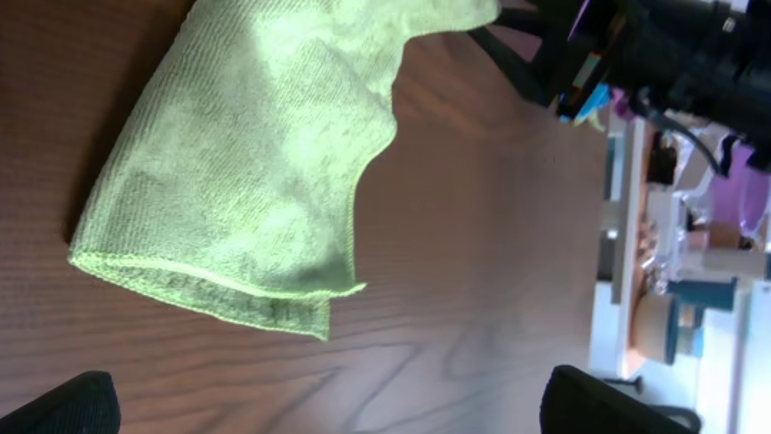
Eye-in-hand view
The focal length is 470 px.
Prompt: Is the cloth seen at column 213, row 231 left or right of the robot hand? Tell me briefly.
Response: The answer is left.

Prompt: Determine if the end effector, advanced 15 cm along its pointing direction, would still be short of the cloth seen at column 213, row 231.
Response: no

